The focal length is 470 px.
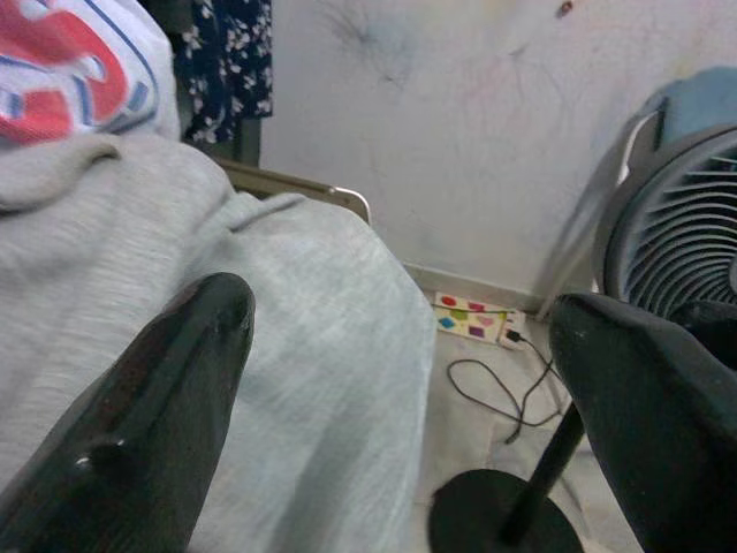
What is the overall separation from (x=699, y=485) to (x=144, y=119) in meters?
0.267

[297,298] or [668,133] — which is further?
[668,133]

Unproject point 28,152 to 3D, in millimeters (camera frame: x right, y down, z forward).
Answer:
(-116, -42, 156)

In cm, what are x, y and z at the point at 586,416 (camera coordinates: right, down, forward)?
(4.1, 2.7, 8.9)

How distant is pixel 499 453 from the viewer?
3.367ft

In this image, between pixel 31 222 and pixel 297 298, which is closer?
pixel 31 222

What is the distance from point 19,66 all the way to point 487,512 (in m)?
0.959

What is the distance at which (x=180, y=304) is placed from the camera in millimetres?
82

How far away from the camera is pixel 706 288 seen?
1.516 ft

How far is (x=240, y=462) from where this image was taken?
0.150 m

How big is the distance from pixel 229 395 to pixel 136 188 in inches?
4.04

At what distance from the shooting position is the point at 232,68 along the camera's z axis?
94.3 centimetres

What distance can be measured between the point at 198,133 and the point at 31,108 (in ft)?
2.322

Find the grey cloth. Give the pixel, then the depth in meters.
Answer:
(317, 357), 0.184 meters

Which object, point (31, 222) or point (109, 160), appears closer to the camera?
point (31, 222)

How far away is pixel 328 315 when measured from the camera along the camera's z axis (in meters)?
0.196

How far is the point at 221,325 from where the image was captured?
0.083 meters

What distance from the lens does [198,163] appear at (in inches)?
9.04
